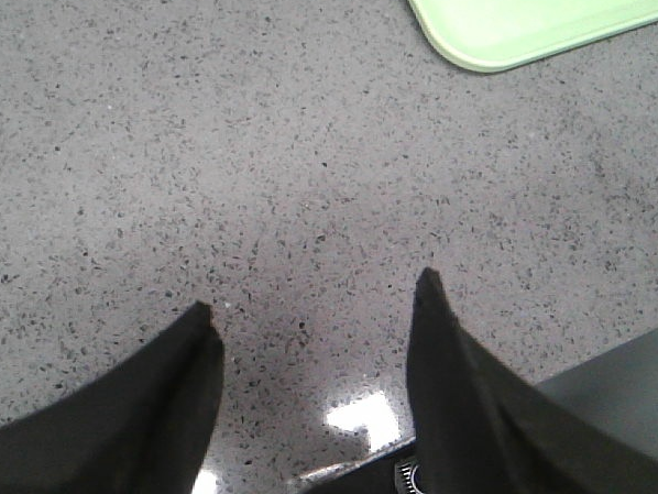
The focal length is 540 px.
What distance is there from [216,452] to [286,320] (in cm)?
6.0

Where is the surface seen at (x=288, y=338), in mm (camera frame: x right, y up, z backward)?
(-18, -40, -241)

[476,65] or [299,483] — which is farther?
[476,65]

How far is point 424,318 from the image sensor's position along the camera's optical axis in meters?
0.12

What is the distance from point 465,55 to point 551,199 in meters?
0.09

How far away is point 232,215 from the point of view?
252 mm

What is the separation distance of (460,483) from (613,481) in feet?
0.10

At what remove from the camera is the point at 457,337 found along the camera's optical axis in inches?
3.93

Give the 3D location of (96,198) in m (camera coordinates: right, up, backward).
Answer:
(-0.106, 0.022, -0.246)

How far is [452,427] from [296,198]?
17.5 centimetres

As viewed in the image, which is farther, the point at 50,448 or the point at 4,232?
the point at 4,232

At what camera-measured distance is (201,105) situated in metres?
0.26

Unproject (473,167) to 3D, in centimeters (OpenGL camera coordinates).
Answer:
(7.3, 4.0, -27.3)

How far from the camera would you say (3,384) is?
0.22 metres

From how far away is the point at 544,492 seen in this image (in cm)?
7.0

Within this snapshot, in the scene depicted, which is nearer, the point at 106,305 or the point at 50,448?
the point at 50,448

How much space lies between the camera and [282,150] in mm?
263

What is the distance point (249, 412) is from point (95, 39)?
0.20 metres

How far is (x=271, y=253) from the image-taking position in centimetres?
25.0

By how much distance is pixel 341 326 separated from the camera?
246 mm

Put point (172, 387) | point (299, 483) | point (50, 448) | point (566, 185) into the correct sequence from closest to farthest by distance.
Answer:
point (50, 448) < point (172, 387) < point (299, 483) < point (566, 185)

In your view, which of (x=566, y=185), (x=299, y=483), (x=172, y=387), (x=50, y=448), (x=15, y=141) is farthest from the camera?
(x=566, y=185)

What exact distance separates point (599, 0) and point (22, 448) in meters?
0.35
